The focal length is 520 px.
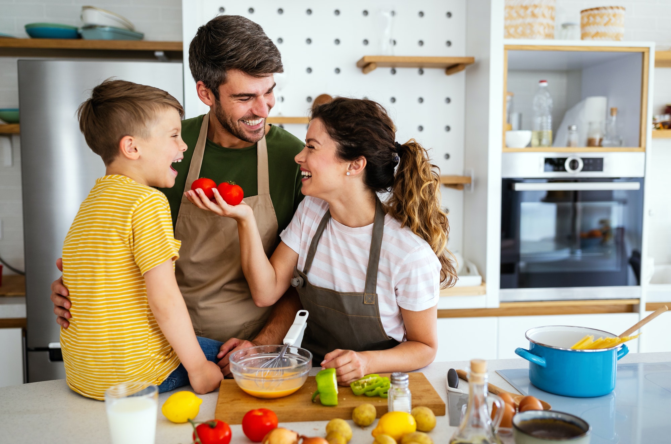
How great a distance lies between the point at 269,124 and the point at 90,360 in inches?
37.5

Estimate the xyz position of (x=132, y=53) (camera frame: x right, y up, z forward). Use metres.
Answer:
(-1.19, 0.99, 3.03)

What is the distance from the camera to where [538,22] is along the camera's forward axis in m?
2.69

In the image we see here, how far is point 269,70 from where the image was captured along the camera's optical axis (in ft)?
4.99

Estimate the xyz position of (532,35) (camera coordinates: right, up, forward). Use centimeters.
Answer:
(103, 98, 270)

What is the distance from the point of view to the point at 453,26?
3.03 metres

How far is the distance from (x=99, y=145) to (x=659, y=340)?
9.46 feet

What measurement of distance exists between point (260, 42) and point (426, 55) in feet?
5.97

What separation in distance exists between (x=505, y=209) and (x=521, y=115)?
0.71m

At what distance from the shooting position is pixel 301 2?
293 centimetres

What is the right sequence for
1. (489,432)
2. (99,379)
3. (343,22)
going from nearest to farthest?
(489,432) < (99,379) < (343,22)

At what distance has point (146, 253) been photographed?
1.07m

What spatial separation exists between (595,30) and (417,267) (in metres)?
2.13

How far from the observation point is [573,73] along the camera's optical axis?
307 cm

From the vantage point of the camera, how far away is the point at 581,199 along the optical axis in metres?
2.69

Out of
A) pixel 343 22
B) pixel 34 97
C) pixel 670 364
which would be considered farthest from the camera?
pixel 343 22

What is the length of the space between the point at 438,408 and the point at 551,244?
1.90m

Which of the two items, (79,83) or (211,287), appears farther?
(79,83)

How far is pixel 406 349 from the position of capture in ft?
4.33

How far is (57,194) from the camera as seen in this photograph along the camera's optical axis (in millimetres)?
2385

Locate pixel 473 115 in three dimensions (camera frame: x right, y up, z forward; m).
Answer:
(0.78, 0.61, 2.94)

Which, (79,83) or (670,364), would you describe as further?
(79,83)

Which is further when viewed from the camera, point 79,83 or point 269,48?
point 79,83
